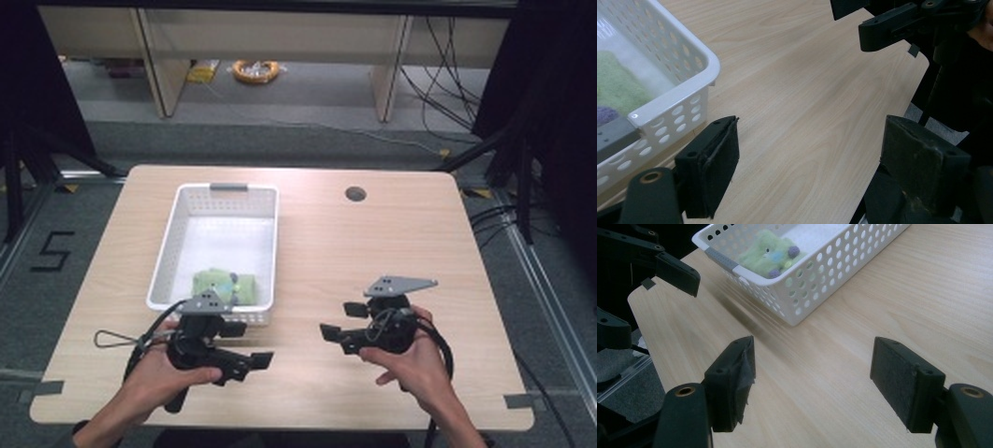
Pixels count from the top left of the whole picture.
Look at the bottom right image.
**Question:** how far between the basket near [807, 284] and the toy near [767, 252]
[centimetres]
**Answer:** 10.7

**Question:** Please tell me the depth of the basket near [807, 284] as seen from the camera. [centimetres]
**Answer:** 22.6

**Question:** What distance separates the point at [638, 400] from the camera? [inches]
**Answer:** 43.0

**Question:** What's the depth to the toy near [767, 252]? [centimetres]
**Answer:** 29.4

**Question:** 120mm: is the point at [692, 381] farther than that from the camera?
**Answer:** Yes.

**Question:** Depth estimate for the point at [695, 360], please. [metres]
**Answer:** 0.272

